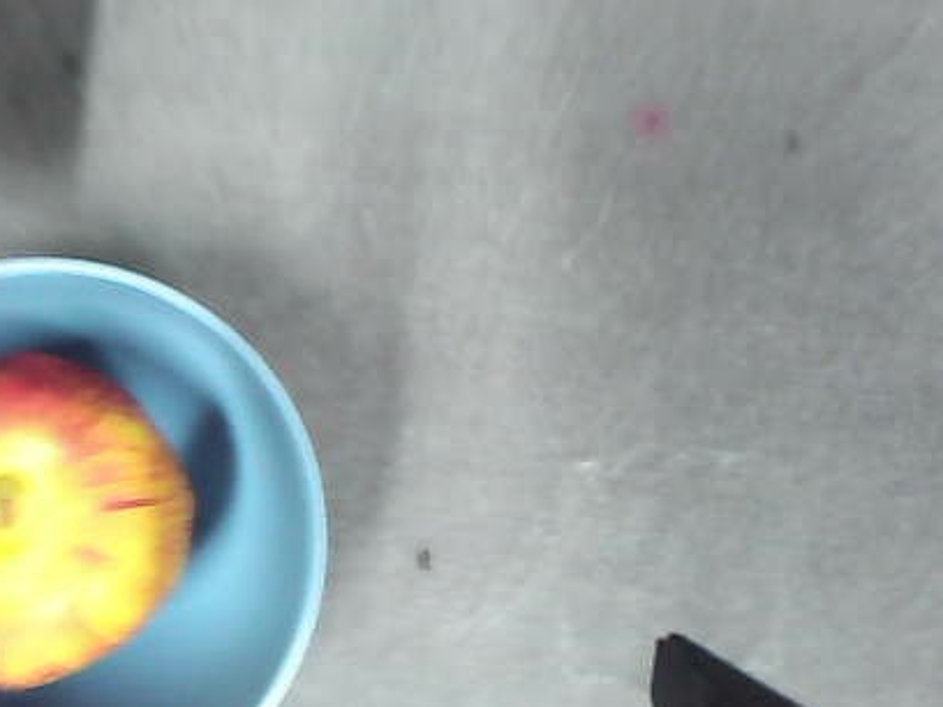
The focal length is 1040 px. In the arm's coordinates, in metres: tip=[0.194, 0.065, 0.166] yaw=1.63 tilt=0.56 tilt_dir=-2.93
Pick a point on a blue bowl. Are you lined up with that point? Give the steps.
Blue bowl: pixel (236, 705)
Where the gripper would land: (370, 639)
Offset right in the picture ≈ -0.026 m
Offset up in the picture ≈ -0.012 m
Picture right, in the arm's axes = (cos(yaw), sin(yaw)) = (cos(1.63), sin(1.63)) = (-0.059, 0.998)
Picture up, in the arm's axes = (-sin(yaw), cos(yaw)) = (-0.998, -0.059)
Move = offset right × picture right + offset up × picture up = -0.026 × (-0.059, 0.998) + (-0.012) × (-0.998, -0.059) = (0.014, -0.025) m
New position = tip + move = (0.194, 0.065) + (0.014, -0.025) = (0.208, 0.040) m
Length of the move = √(0.014² + (-0.025)²) = 0.029 m
Lined up (within 0.02 m)? 0.029 ≥ 0.02, so no
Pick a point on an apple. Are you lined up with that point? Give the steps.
Apple: pixel (15, 516)
Where the gripper would land: (370, 639)
Offset right in the picture ≈ -0.070 m
Offset up in the picture ≈ 0.025 m
Picture right, in the arm's axes = (cos(yaw), sin(yaw)) = (cos(1.63), sin(1.63)) = (-0.059, 0.998)
Picture up, in the arm's axes = (-sin(yaw), cos(yaw)) = (-0.998, -0.059)
Move = offset right × picture right + offset up × picture up = -0.070 × (-0.059, 0.998) + 0.025 × (-0.998, -0.059) = (-0.021, -0.071) m
New position = tip + move = (0.194, 0.065) + (-0.021, -0.071) = (0.173, -0.006) m
Length of the move = √((-0.021)² + (-0.071)²) = 0.074 m
Lined up (within 0.02 m)? 0.074 ≥ 0.02, so no
